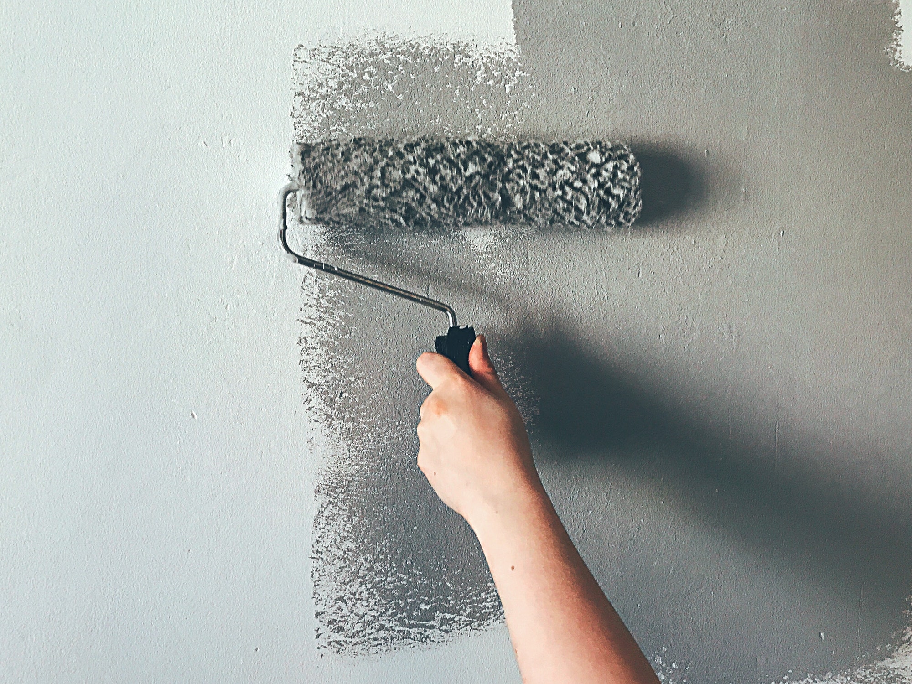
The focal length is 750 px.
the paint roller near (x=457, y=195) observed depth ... 0.55 m
